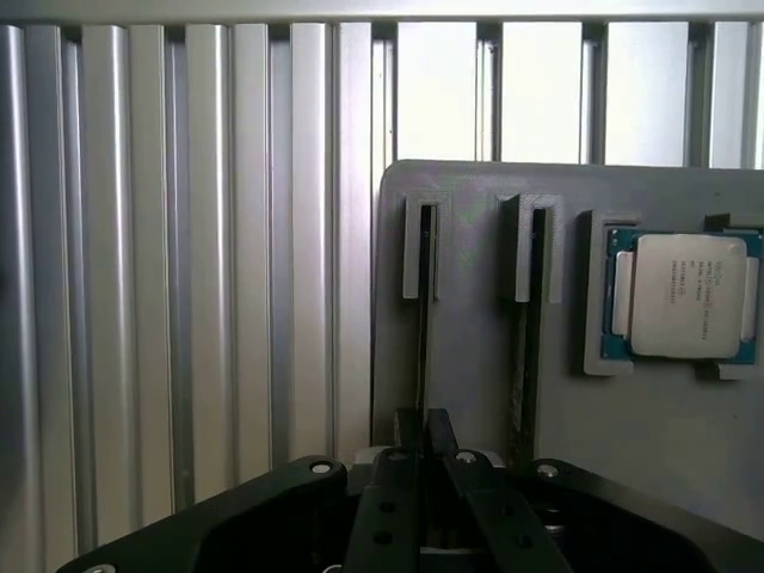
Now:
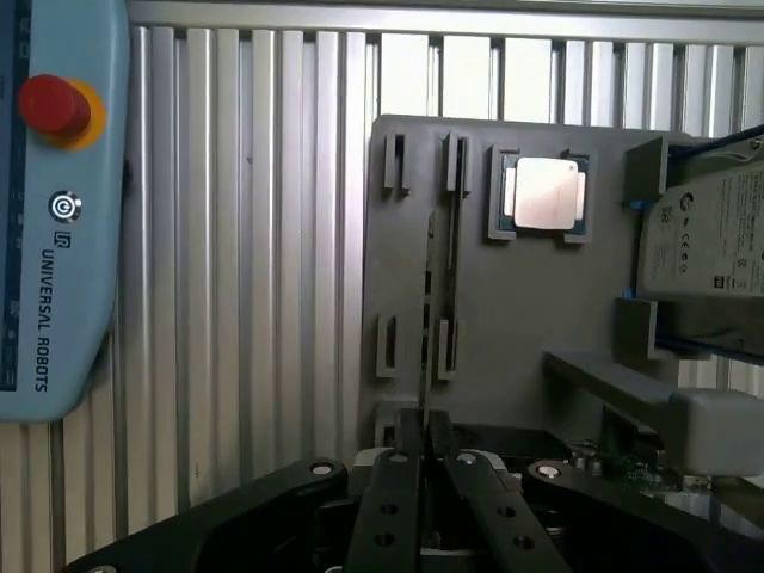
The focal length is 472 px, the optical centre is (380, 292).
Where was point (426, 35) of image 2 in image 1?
[473, 22]
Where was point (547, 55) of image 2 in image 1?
[681, 45]
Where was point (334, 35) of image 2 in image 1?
[320, 27]
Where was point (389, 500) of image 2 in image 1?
on the gripper
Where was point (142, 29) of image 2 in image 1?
[10, 28]
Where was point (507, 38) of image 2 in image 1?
[612, 23]
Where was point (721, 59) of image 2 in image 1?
out of view
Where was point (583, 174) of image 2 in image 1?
[754, 260]
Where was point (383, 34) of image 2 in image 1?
[401, 22]
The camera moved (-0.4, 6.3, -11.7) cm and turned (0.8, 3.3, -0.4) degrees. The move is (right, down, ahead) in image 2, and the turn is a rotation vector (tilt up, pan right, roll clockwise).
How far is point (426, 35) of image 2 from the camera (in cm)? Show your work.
In image 1: (473, 22)
Lens distortion: small
Without the rotation = (473, 22) rotated by (-0.8, -3.3, 0.4) degrees = (446, 34)
Disparity in x = 446 - 426 = 20 px
Pixels from centre = 446 - 380 = 66 px
Depth = (focal length * move right - pixels from centre * move ahead) / disparity = (472 * (-0.4) - 66 * (-11.7)) / 20 = (-188.8 - (-772.2)) / 20 = 583.4 / 20 = 29.2 cm
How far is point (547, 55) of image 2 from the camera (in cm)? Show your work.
In image 1: (681, 45)
Lens distortion: small
Without the rotation = (681, 45) rotated by (-0.8, -3.3, 0.4) degrees = (644, 63)
Disparity in x = 644 - 547 = 97 px
Pixels from centre = 644 - 380 = 264 px
Depth = (focal length * move right - pixels from centre * move ahead) / disparity = (472 * (-0.4) - 264 * (-11.7)) / 97 = (-188.8 - (-3088.8)) / 97 = 2900 / 97 = 29.9 cm
